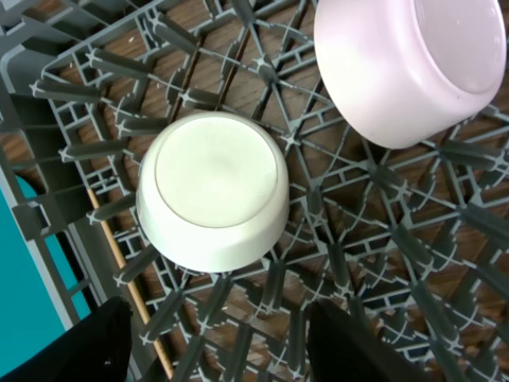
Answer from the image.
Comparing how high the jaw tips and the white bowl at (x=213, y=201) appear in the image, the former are lower.
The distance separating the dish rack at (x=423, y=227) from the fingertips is 25.3 cm.
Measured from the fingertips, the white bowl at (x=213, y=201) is 12.7 cm away.
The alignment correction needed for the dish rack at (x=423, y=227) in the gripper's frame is 16.9 cm right and 7.5 cm down.
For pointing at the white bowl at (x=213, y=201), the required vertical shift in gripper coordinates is down.
